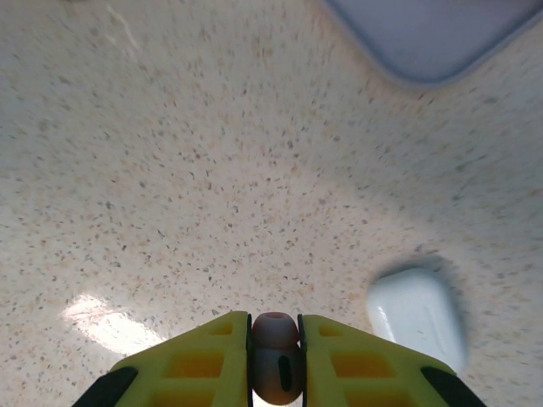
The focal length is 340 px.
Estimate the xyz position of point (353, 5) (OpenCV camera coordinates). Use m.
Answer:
(0.050, -0.121, 0.208)

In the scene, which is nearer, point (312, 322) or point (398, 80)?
point (312, 322)

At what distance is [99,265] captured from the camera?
0.721ft

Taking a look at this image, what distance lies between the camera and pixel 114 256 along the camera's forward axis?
0.219 meters

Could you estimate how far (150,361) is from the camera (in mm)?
64

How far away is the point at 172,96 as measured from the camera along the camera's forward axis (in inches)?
8.67

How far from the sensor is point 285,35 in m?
0.214

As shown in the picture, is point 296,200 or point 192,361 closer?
point 192,361

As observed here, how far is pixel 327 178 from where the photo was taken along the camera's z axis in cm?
20.7

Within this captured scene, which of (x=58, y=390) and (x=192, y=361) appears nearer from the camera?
(x=192, y=361)

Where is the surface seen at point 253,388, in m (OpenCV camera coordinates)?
(-0.004, 0.044, 0.081)

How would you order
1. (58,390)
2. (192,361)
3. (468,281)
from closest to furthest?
(192,361) < (468,281) < (58,390)

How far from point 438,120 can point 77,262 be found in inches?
9.59

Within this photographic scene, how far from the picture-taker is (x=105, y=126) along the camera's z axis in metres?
0.224

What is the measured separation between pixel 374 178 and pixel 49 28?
239 mm

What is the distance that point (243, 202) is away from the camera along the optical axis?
0.695 ft

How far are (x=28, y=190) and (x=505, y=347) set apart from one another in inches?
12.29

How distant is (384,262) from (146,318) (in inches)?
5.96

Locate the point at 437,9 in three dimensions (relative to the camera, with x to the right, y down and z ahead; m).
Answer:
(0.099, -0.116, 0.202)

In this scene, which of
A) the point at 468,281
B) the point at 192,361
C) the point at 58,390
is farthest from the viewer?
the point at 58,390

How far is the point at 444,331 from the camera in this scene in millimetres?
176

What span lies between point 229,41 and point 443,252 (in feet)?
0.607

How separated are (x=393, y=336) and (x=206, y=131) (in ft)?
0.531
